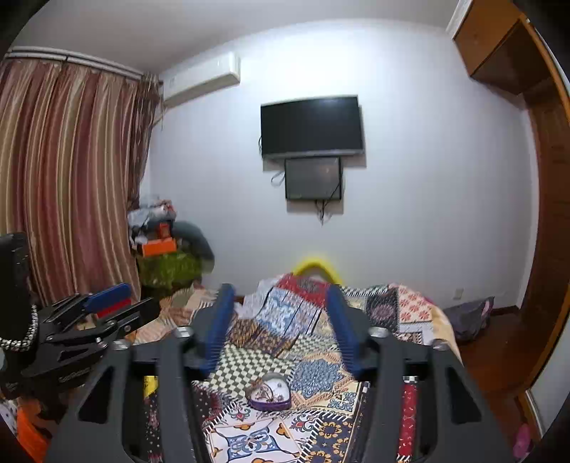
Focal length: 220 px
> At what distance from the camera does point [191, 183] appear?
Approximately 1.86 metres.
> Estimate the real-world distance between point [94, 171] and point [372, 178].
2.20 metres
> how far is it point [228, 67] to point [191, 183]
They're about 1.10 metres apart.
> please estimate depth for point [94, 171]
Roughly 1.32 metres from the viewpoint.
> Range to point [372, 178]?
It's roughly 1.38 metres from the lens.
